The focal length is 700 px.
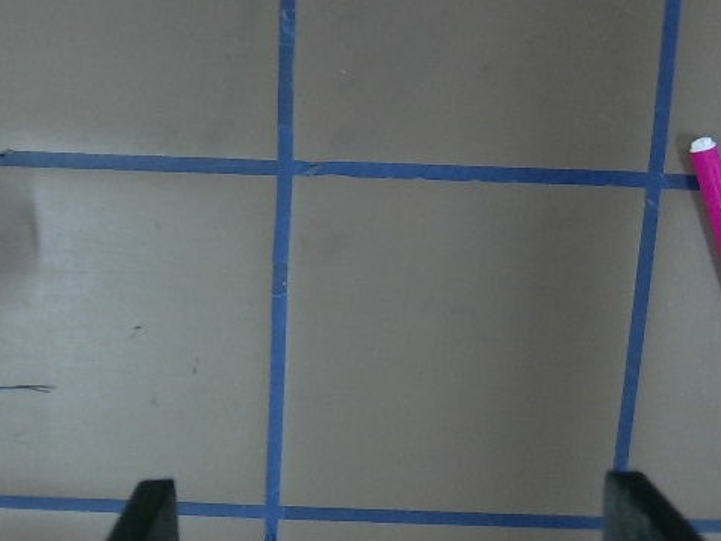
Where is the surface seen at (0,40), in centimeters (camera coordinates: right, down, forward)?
(-22.5, -14.4, 42.5)

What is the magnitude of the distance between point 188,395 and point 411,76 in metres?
0.256

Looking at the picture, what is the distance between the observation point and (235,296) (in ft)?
1.515

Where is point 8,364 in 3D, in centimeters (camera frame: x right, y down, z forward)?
(-23.6, 6.4, 46.7)

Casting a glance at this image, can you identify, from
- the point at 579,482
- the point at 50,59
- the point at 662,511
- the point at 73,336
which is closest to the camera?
the point at 662,511

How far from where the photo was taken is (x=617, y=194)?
0.455m

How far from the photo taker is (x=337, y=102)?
1.438 feet

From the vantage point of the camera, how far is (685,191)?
456 millimetres

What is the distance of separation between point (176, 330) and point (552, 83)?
0.950 ft

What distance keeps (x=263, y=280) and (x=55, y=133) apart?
0.162 meters

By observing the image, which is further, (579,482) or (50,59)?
(579,482)

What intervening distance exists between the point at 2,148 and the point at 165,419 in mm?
207

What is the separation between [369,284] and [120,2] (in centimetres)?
23.7

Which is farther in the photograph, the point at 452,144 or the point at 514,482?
the point at 514,482

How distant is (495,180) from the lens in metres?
0.451

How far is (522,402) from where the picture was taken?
48.2 cm

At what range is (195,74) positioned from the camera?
0.432 m

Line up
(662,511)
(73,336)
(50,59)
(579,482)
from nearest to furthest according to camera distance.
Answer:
(662,511) < (50,59) < (73,336) < (579,482)

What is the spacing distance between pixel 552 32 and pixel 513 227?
0.123 meters

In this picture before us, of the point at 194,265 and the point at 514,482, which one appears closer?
the point at 194,265

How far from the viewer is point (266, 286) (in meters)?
0.461

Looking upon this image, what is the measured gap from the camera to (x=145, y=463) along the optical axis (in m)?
0.483

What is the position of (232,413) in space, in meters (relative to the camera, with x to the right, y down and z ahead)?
(-0.087, 0.097, 0.478)
